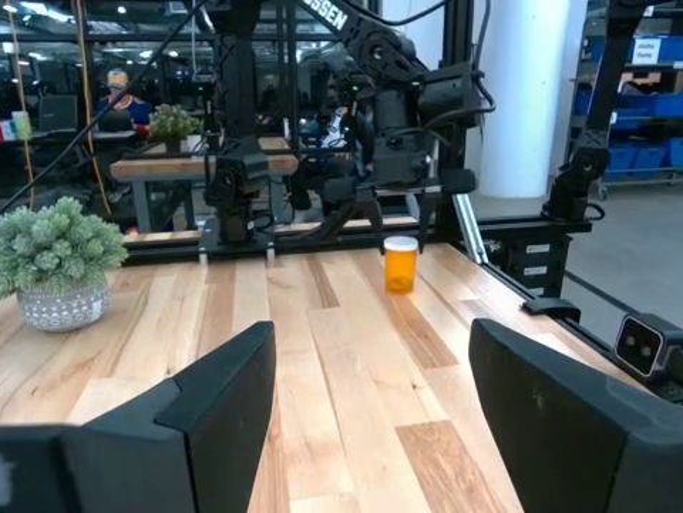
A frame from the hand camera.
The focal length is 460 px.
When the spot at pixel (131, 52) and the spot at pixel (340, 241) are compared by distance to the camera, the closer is the spot at pixel (340, 241).
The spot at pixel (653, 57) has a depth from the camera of 410.8 cm.
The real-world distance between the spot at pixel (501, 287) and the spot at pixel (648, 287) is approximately 264.2 cm.
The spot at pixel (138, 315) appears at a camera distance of 56.1 cm.
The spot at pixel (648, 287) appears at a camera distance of 273.4 cm.
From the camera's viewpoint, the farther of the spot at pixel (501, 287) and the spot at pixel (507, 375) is the spot at pixel (501, 287).
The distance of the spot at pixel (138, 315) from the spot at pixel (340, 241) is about 34.9 cm.
